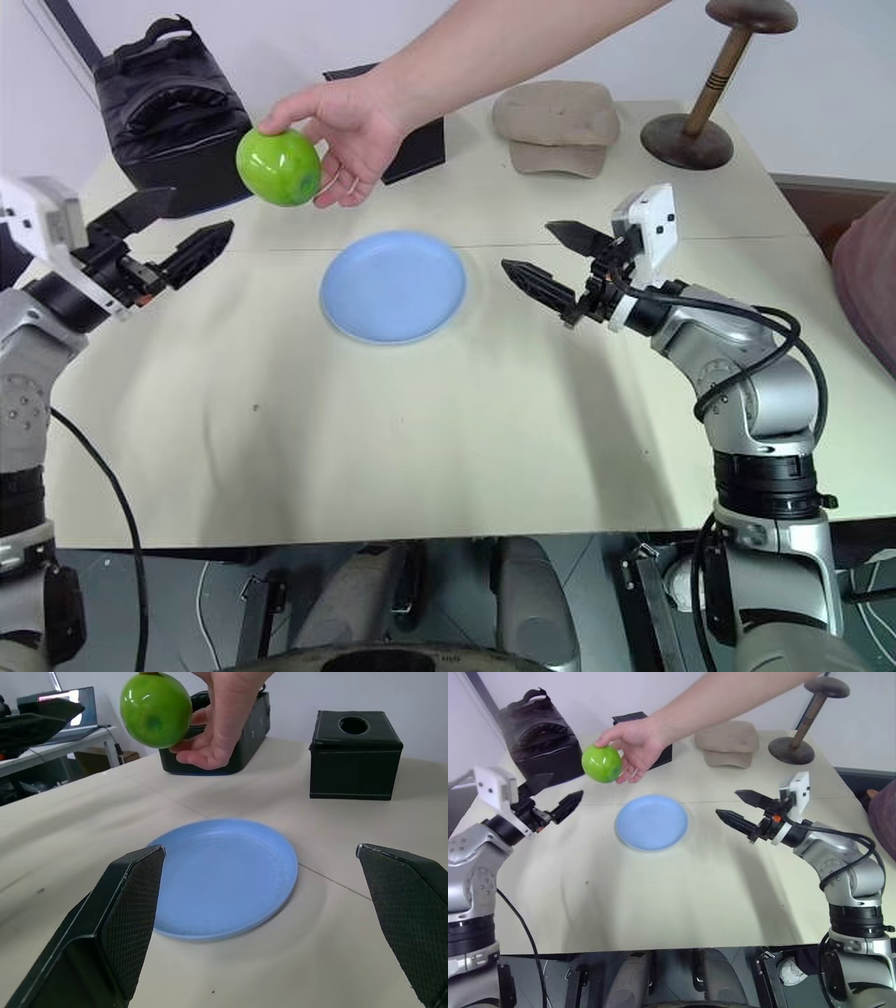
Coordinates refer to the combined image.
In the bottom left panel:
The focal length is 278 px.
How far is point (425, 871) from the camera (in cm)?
7.1
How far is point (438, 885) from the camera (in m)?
0.066
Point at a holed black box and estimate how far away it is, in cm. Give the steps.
Location: (355, 754)
Endpoints: (311, 753), (400, 756)
Size in pixels = √((400 − 311)² + (756 − 753)²) = 89 px
Physical size ≈ 11.7 cm
Distance = focal length × physical size / size in pixels = 278 × 11.7 / 89 = 36.5 cm
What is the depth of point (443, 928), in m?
0.063
